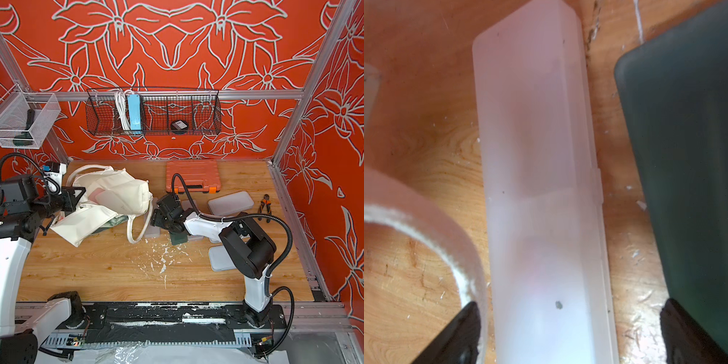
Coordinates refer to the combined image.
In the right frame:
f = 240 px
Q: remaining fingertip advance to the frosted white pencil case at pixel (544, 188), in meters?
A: Roughly 0.045m.
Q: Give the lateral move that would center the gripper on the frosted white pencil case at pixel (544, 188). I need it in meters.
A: Left: 0.016m.
